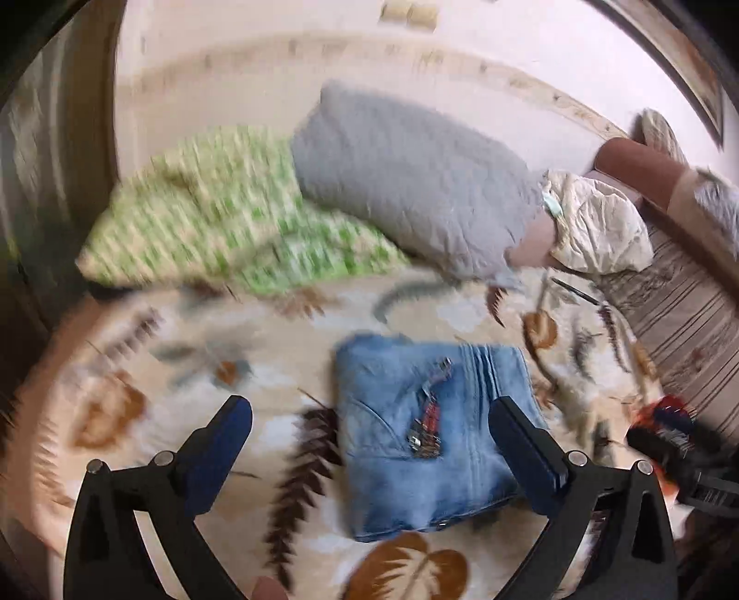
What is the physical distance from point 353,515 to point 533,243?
0.763m

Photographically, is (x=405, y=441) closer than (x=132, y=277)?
Yes

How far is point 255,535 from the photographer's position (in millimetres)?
190

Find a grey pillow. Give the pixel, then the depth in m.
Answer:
(410,180), 0.521 m

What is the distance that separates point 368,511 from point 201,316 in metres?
0.380

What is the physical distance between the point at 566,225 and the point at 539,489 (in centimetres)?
83.1

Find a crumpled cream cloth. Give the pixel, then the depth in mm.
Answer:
(596, 221), 598 mm

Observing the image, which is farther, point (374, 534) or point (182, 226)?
point (182, 226)

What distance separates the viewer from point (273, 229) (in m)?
0.464

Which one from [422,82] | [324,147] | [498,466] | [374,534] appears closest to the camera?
[374,534]

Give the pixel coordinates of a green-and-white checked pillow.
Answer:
(208, 216)

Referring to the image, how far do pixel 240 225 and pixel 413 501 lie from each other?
18.50 inches

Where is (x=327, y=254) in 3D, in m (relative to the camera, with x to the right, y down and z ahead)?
(-0.078, -0.122, 0.537)

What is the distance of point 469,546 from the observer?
0.199 metres

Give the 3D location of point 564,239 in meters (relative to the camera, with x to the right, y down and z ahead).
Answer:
(0.555, -0.218, 0.638)

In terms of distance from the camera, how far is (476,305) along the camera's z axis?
517 mm

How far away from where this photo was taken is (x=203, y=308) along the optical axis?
41.9 cm

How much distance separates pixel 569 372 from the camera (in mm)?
360

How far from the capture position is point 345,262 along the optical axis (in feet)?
1.810

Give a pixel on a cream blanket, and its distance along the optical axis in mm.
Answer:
(287, 323), 422 mm

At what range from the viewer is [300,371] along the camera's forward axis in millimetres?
357
